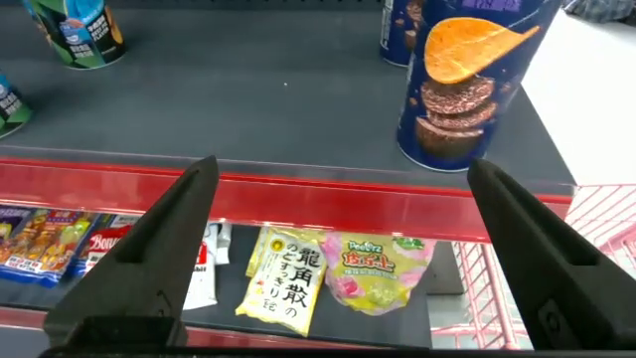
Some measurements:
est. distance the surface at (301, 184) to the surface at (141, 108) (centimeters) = 17.0
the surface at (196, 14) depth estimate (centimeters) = 43.9
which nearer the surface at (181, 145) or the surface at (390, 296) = surface at (181, 145)
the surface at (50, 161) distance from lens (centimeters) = 24.8
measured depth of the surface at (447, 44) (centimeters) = 16.7
